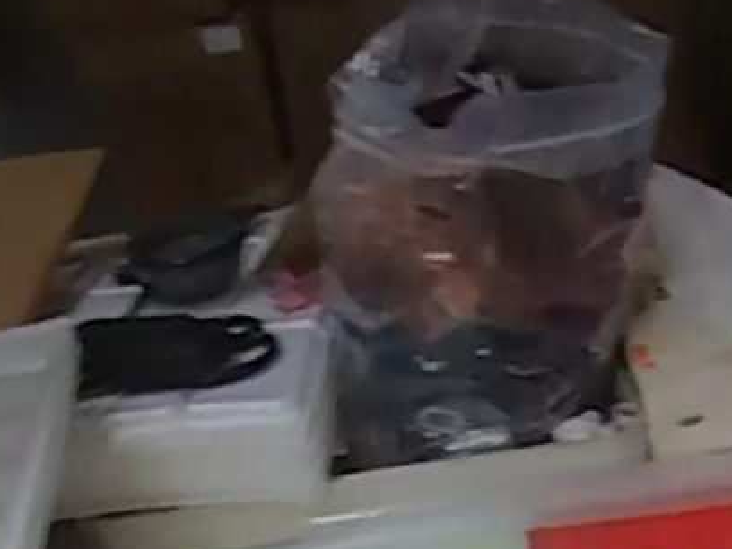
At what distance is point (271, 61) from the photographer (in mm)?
1939

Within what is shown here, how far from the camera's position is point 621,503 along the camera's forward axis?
68.6cm

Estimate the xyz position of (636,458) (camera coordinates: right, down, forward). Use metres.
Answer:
(0.163, 0.111, 0.696)

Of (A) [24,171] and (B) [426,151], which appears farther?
(A) [24,171]

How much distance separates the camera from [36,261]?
3.021 feet

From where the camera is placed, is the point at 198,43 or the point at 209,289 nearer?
the point at 209,289

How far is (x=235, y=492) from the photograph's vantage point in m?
0.679

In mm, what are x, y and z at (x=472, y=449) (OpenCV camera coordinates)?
(65, 106, 702)

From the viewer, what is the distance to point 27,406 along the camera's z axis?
622 millimetres

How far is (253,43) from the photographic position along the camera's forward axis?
6.356ft

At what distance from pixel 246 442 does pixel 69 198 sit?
1.149 ft

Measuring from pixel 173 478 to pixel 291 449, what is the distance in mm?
72

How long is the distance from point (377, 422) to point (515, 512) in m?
0.103

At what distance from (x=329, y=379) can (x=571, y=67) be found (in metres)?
0.253

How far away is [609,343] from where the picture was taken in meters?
0.712

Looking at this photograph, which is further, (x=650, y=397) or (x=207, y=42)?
(x=207, y=42)

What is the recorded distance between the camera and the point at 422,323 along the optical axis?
2.153 feet

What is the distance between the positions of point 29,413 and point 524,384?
0.279 meters

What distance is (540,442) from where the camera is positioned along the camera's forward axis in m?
0.704

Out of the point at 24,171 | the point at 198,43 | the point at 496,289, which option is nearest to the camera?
the point at 496,289

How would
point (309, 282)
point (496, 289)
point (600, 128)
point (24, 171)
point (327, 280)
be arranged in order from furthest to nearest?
1. point (24, 171)
2. point (309, 282)
3. point (327, 280)
4. point (496, 289)
5. point (600, 128)

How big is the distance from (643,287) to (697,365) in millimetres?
61

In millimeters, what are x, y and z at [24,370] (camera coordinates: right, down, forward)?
(-186, 52, 644)
